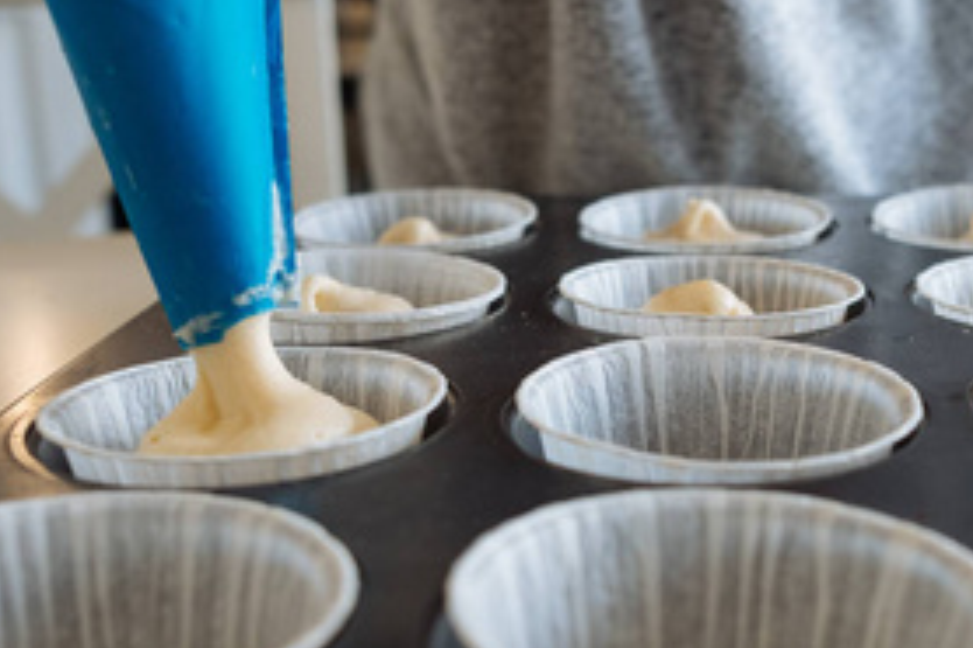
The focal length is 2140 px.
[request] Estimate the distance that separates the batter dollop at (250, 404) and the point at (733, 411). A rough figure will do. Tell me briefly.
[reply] Approximately 9 cm.
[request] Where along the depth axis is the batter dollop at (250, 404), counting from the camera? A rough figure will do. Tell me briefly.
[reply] It's about 36 cm away.
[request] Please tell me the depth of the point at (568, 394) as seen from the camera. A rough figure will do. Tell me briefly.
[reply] About 39 cm.
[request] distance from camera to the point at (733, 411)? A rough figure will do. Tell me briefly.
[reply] I'd estimate 41 cm.
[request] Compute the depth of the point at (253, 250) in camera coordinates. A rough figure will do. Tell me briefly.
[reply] Estimated at 34 cm.
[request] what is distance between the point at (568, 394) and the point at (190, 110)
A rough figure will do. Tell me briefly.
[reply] Around 10 cm.
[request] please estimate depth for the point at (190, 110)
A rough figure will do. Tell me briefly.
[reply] I'd say 32 cm.
